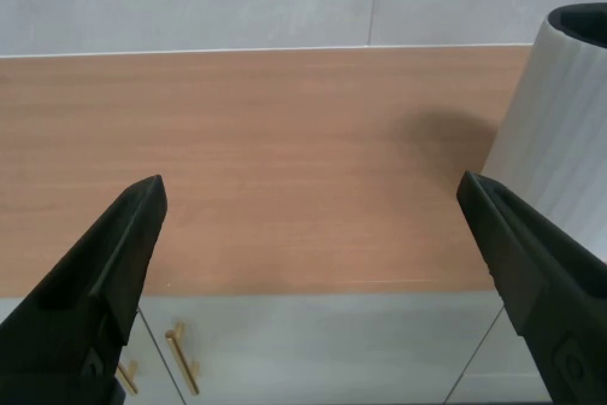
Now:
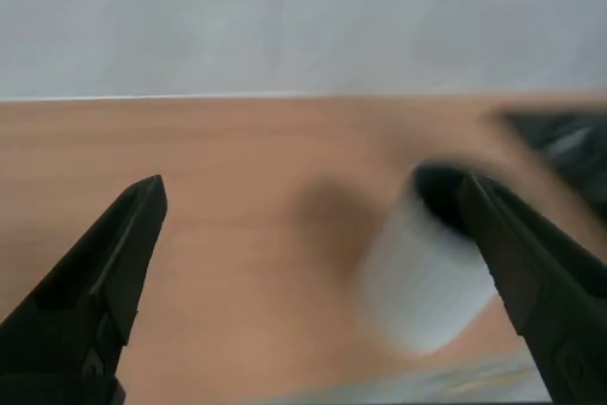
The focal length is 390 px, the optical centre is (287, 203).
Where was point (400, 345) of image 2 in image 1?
hidden
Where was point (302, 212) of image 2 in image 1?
[405, 135]
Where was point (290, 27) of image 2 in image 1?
out of view
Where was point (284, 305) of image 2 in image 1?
[386, 207]
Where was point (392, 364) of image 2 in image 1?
hidden
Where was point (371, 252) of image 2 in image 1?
[492, 139]
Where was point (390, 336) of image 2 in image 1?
hidden
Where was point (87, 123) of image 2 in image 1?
[193, 73]
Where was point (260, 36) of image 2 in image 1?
out of view
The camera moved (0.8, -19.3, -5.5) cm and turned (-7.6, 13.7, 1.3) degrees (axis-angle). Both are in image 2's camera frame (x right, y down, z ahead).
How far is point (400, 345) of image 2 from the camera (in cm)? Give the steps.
Match in image 1: hidden, so can't triangulate
Depth: about 50.2 cm
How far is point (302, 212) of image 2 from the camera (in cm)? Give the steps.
Match in image 1: (405, 135)
Lens distortion: small
Without the rotation = (405, 135) rotated by (7.6, -13.7, -1.3) degrees = (308, 82)
Parallax in y = 82 - 212 = -130 px
Pixels from centre = 82 - 203 = -121 px
Depth = (focal length * move down - pixels from centre * move ahead) / parallax = (390 * (-19.3) - (-121) * (-5.5)) / (-130) = (-7527 - 665.5) / (-130) = -8192.5 / (-130) = 63.0 cm
